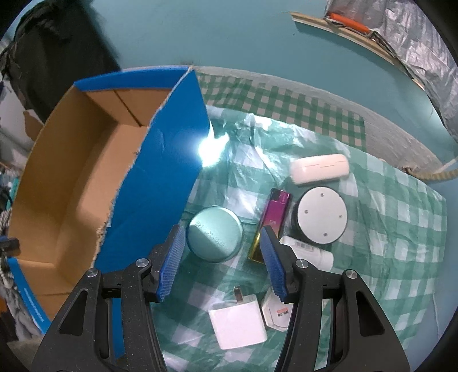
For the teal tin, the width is 0.041 metres.
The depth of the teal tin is 0.122 metres.
